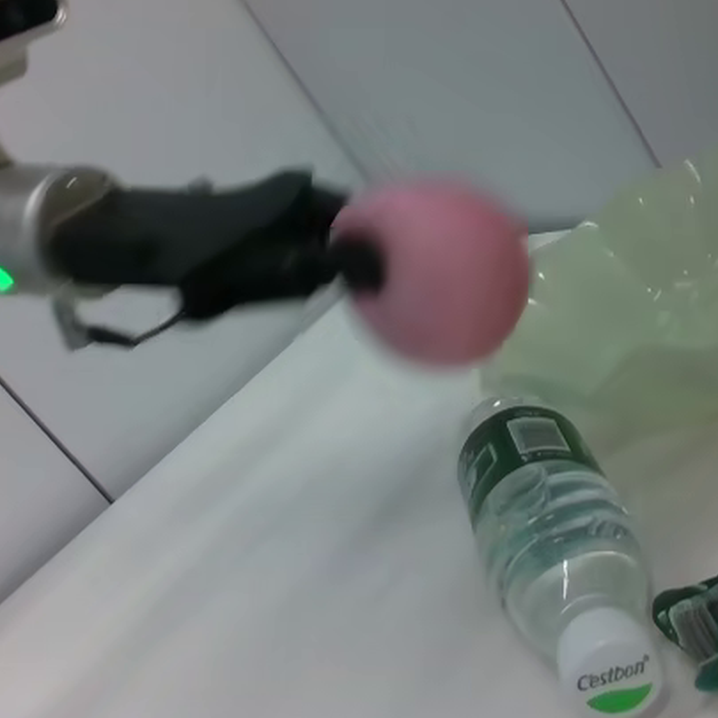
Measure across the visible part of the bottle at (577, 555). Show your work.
Real size ~ 5.3 cm
Edge pixels: (494, 584), (633, 536)
Size in the image = sqrt((633 - 494)**2 + (584 - 536)**2) = 147 px
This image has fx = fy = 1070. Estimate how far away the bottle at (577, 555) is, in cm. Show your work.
Distance = focal length * real size / size in the image = 1070 * 5.3 / 147 = 38.6 cm
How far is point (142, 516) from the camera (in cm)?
82.0
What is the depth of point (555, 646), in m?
0.36
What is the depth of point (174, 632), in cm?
62.3
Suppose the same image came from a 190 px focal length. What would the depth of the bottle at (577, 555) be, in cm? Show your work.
Distance = focal length * real size / size in the image = 190 * 5.3 / 147 = 6.9 cm
